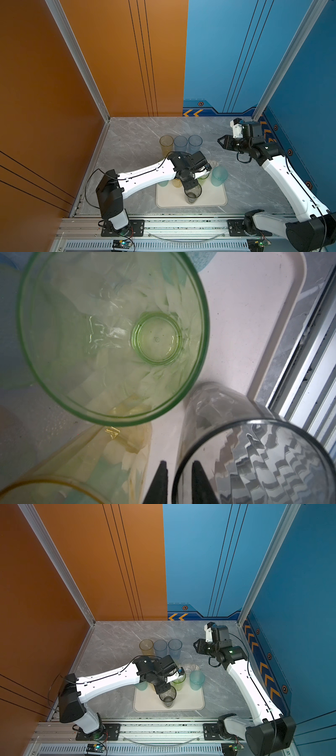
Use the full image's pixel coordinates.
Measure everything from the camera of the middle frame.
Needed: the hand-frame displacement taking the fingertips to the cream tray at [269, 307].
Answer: Right 0.111 metres, up 0.066 metres and forward 0.151 metres
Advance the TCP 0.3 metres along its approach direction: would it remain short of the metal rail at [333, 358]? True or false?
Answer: False
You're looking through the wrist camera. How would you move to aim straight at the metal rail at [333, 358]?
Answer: Right 0.201 metres and up 0.010 metres
